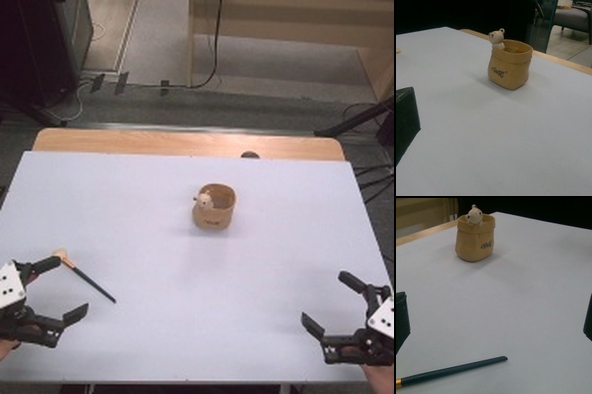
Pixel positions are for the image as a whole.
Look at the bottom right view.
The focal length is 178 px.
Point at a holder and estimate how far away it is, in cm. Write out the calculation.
Position in the image: (475, 237)
Opposite edges: (457, 232), (493, 235)
Span in pixels = sqrt((493 - 457)^2 + (235 - 232)^2) = 36 px
Real span: about 7.3 cm
Depth = focal length * real span / span in pixels = 178 * 7.3 / 36 = 36.1 cm
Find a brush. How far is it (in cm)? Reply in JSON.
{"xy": [444, 373], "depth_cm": 18.1}
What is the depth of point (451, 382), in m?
0.18
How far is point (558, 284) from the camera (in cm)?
31.1
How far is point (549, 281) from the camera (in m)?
0.32
